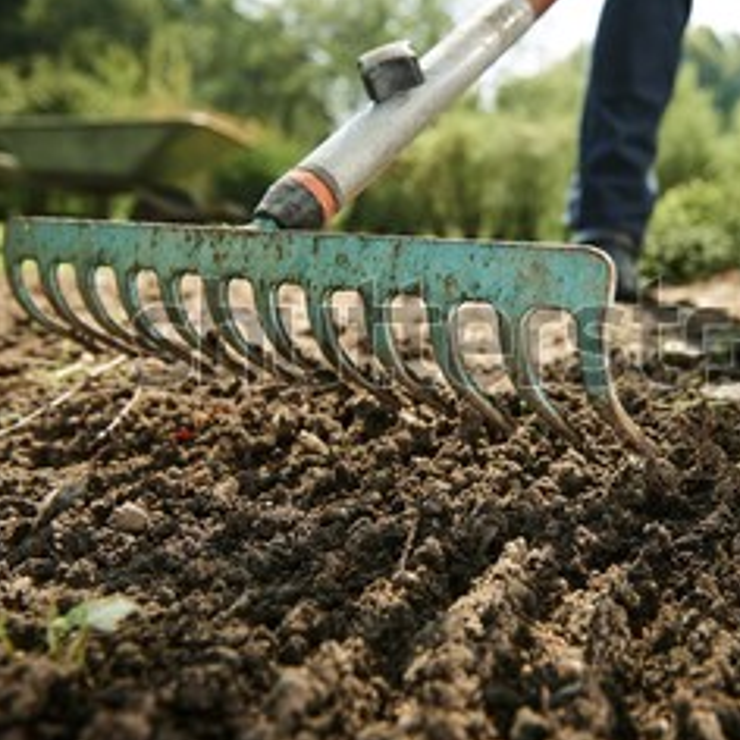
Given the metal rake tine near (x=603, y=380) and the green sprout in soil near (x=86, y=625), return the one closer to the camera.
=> Pretty sure it's the green sprout in soil.
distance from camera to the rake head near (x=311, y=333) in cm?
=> Somewhere near 55.1 centimeters.
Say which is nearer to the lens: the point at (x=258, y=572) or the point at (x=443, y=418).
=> Going with the point at (x=258, y=572).
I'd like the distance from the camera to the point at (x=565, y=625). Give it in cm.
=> Its depth is about 42.8 centimeters.
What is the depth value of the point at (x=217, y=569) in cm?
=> The camera is 45.7 centimeters from the point at (x=217, y=569).
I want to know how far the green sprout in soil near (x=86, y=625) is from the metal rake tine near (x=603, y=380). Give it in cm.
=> It's about 23.6 centimeters.
